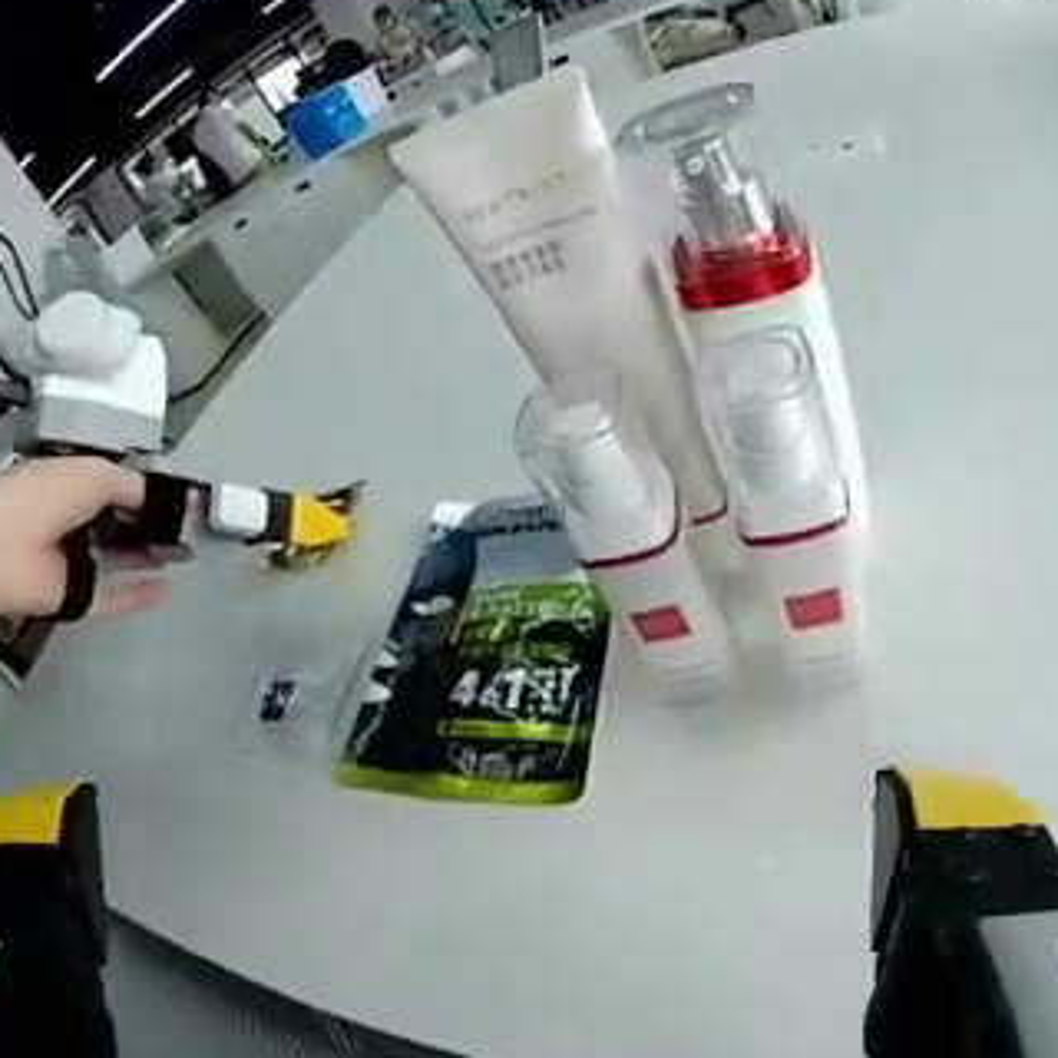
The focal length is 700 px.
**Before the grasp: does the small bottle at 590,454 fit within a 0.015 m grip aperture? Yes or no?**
No

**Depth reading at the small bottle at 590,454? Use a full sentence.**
The range from the camera to the small bottle at 590,454 is 0.160 m.

